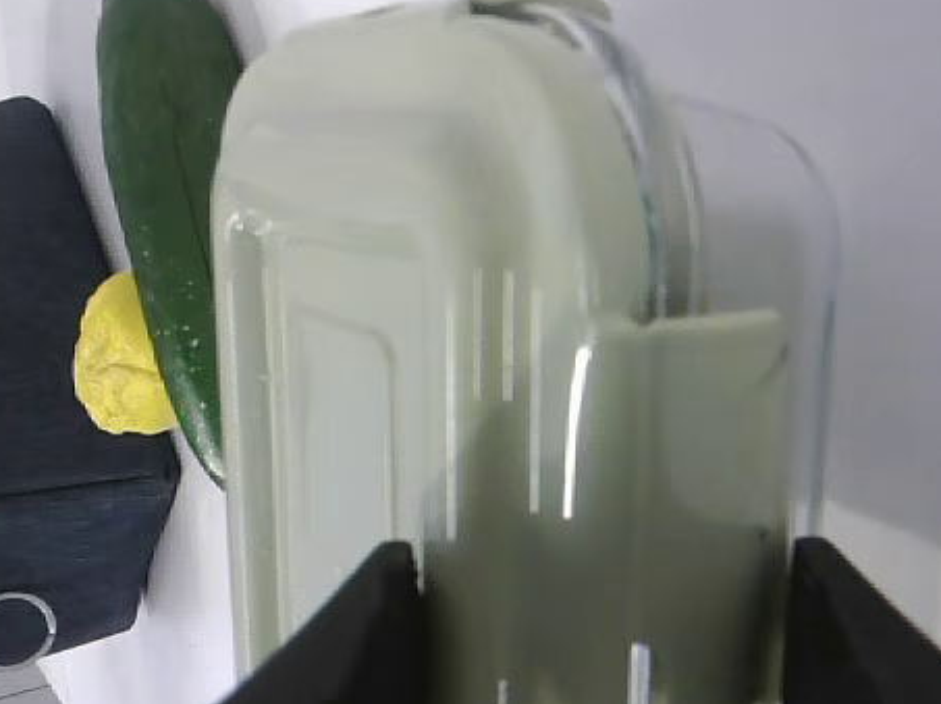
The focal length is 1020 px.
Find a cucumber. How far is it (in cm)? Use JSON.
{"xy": [169, 61], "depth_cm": 28.5}
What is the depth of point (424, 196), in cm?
10.2
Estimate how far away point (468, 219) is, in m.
0.10
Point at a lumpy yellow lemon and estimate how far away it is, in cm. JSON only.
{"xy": [117, 381], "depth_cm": 31.5}
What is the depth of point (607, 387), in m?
0.09
